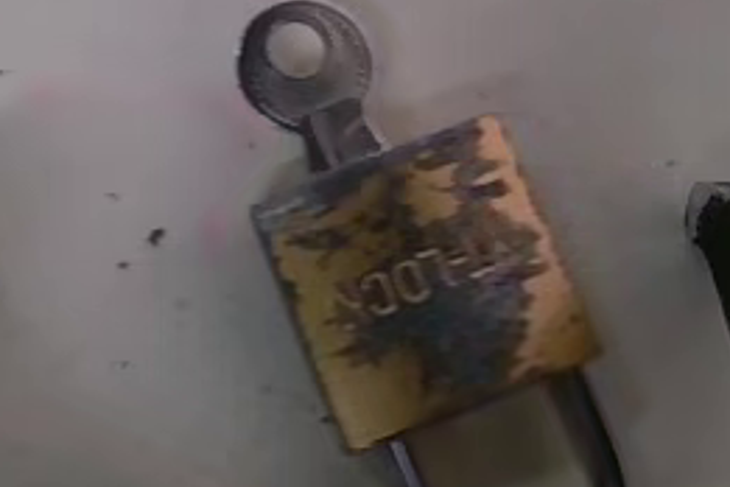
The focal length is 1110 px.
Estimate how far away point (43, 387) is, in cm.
10.3
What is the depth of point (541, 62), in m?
0.106
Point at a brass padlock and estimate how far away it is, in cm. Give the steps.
Pixel: (429, 292)
Opposite edges: (308, 352), (555, 247)
Span in the image = √((555 - 308)² + (352 - 247)²) = 268 px
Actual span ≈ 2.3 cm
Depth = focal length × actual span / span in the image = 1110 × 2.3 / 268 = 9.5 cm
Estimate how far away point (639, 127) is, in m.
0.104
